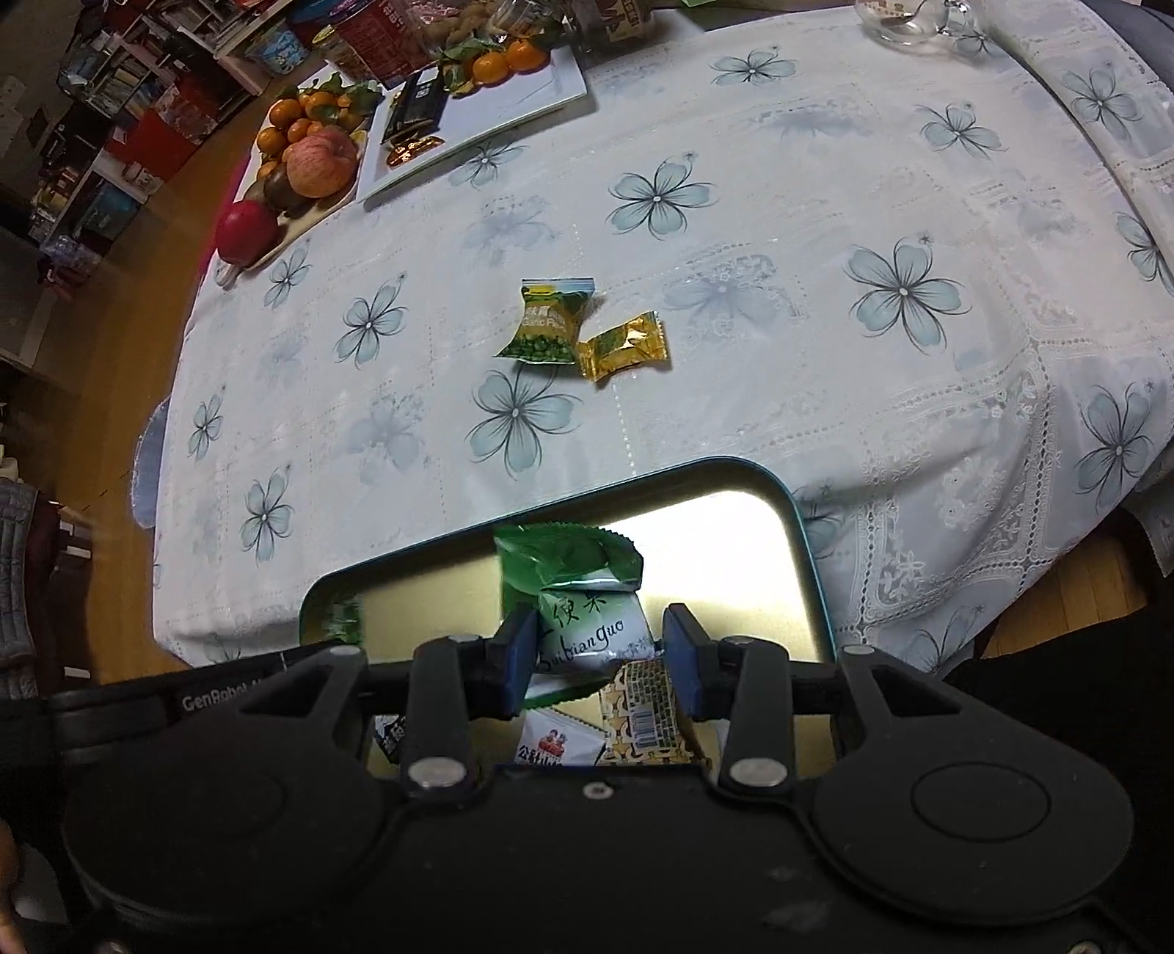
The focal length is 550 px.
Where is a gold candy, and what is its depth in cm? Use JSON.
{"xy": [624, 345], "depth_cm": 30.8}
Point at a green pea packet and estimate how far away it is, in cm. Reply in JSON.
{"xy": [549, 323], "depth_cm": 32.0}
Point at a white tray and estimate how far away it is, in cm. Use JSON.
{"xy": [514, 95], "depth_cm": 44.6}
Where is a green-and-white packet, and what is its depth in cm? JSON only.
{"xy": [587, 624], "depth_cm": 13.8}
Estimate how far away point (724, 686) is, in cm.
9.6
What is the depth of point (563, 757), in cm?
24.5
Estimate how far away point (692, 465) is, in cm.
25.9
